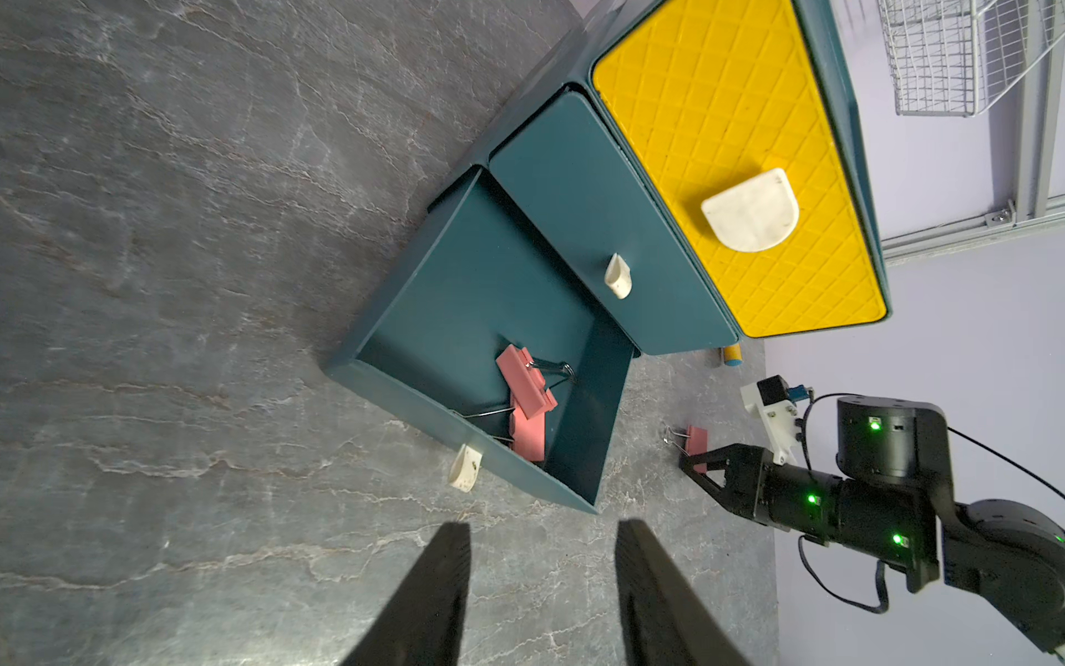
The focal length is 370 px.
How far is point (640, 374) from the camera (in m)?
0.430
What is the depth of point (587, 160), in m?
0.186
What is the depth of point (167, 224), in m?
0.175
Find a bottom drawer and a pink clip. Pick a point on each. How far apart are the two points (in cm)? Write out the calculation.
Bottom drawer: pixel (478, 289), depth ≈ 28.8 cm
Pink clip: pixel (523, 378), depth ≈ 28.0 cm
Offset across the image ≈ 7.1 cm
Depth offset = 28.8 − 28.0 = 0.8 cm
Straight-line distance = √(offset across the image² + depth offset²) = √(7.1² + 0.8²) = 7.1 cm
